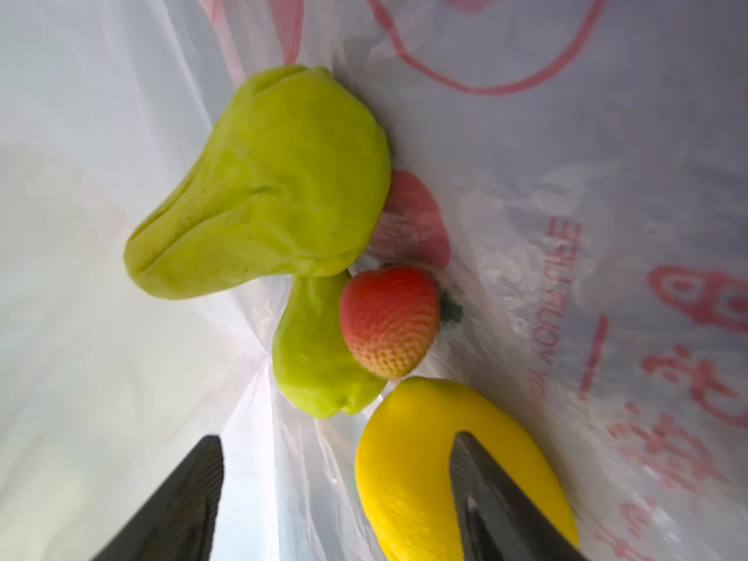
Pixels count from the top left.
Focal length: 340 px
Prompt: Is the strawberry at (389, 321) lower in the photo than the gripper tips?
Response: no

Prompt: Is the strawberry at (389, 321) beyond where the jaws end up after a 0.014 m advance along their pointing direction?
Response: yes

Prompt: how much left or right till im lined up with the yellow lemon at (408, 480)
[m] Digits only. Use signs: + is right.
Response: 0.025

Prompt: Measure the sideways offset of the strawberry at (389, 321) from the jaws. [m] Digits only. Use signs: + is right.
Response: 0.022

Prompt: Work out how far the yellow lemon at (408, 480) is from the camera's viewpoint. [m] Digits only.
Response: 0.105

